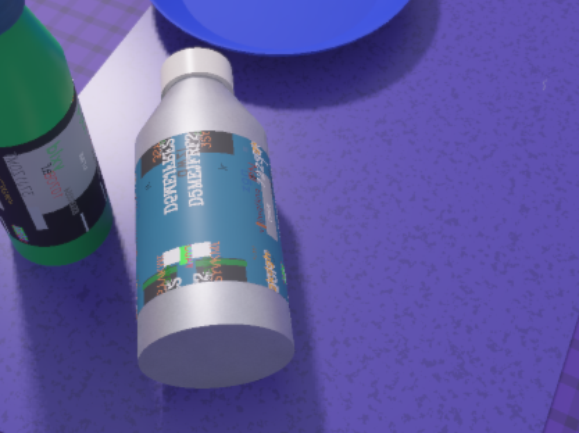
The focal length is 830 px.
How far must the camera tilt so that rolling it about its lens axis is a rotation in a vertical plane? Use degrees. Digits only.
57
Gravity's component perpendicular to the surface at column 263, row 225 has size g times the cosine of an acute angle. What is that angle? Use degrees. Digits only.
50
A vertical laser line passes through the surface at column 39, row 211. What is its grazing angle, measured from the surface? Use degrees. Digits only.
0
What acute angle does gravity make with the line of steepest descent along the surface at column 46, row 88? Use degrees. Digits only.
17
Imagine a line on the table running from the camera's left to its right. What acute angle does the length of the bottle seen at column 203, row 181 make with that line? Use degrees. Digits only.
83
